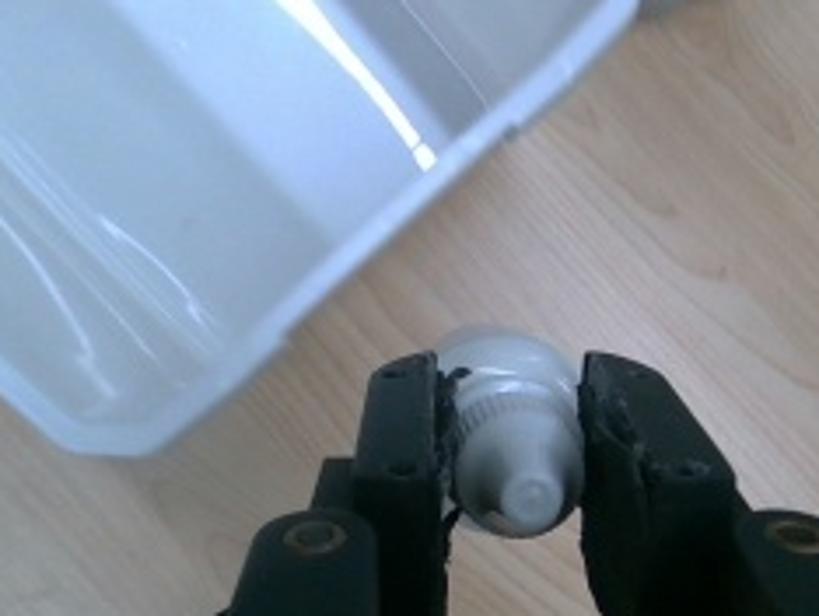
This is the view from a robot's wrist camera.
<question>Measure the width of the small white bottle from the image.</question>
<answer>~1.6 cm.</answer>
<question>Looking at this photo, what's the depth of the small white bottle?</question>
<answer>~9.4 cm.</answer>
